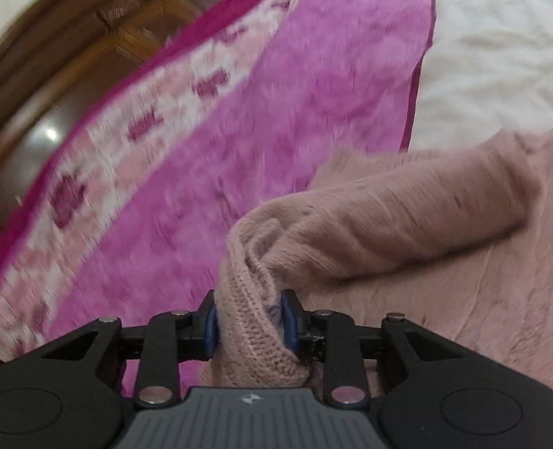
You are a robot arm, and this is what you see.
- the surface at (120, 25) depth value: 909 millimeters
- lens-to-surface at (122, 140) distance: 593 millimeters
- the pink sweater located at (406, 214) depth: 155 millimeters
